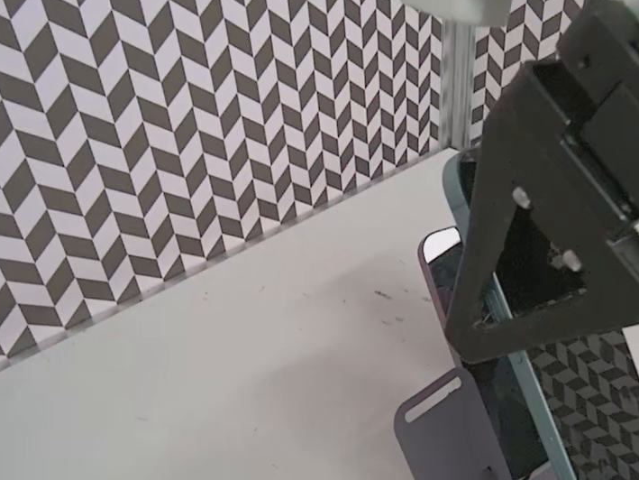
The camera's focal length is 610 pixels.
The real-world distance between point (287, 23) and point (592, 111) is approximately 56 cm.
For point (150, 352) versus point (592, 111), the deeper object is point (150, 352).
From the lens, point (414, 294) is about 58 cm away.
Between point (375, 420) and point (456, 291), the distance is 27 cm.
